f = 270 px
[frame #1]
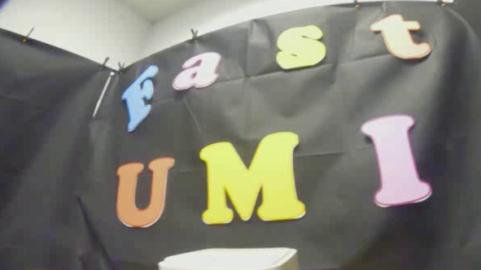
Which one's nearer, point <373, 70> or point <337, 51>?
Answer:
point <373, 70>
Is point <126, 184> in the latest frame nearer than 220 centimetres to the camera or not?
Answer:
yep
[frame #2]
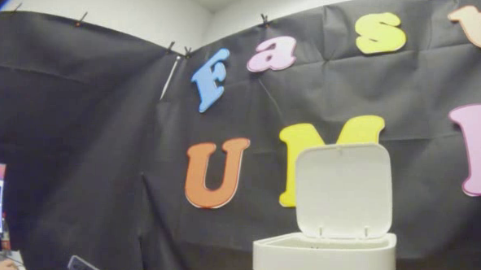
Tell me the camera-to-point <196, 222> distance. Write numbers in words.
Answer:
ninety-seven centimetres
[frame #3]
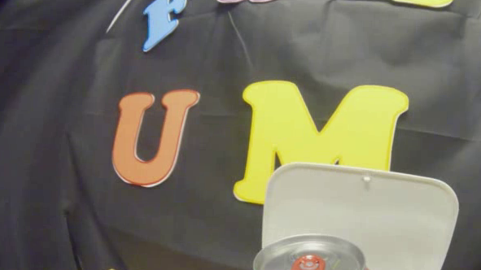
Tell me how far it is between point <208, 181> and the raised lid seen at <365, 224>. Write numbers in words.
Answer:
forty-five centimetres
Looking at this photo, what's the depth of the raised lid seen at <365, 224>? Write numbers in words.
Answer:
twenty-one centimetres
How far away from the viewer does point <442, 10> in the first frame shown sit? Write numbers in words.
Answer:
seventy-two centimetres
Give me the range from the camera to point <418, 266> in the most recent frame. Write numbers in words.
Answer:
eighteen centimetres
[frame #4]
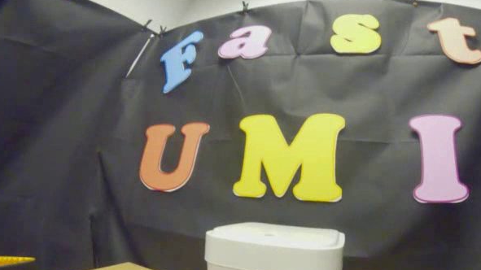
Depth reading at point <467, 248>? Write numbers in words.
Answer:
forty-four centimetres
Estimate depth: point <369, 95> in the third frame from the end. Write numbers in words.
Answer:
seventy-eight centimetres
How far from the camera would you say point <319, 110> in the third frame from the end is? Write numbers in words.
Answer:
eighty-six centimetres
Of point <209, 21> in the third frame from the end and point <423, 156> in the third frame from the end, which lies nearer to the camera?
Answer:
point <423, 156> in the third frame from the end
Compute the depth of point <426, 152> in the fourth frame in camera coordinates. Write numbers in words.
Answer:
fifty-nine centimetres
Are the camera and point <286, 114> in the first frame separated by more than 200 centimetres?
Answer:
nope
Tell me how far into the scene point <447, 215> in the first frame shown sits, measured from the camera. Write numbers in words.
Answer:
fifty centimetres
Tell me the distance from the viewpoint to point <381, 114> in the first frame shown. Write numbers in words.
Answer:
seventy-one centimetres
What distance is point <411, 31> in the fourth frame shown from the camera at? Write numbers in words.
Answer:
seventy-nine centimetres
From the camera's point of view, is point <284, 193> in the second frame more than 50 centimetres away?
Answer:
yep
